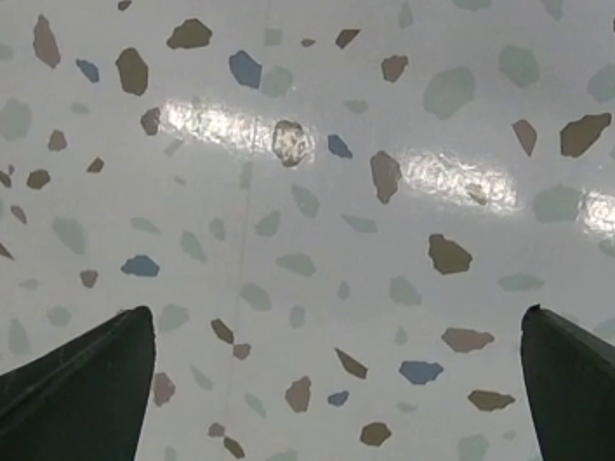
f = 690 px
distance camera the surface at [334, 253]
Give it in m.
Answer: 0.287 m
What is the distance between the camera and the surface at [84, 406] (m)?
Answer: 0.110 m
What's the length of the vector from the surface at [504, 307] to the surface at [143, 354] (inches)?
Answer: 6.8 in
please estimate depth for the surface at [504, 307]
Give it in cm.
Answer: 27.2 cm
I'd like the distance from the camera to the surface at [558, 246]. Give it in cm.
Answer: 25.7 cm
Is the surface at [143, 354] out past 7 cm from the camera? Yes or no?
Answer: Yes
